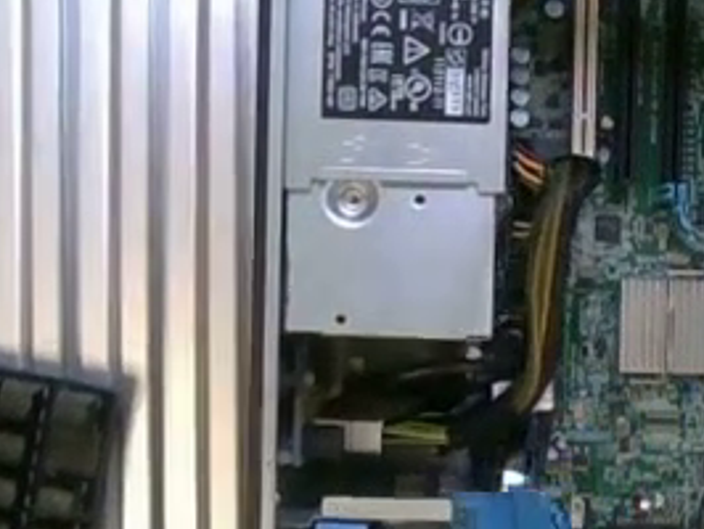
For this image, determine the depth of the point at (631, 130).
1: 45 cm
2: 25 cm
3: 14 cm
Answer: 1
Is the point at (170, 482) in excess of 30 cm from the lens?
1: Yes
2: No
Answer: 1
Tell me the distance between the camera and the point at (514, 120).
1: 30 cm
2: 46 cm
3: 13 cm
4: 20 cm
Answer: 2
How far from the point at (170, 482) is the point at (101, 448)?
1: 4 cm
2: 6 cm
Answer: 1
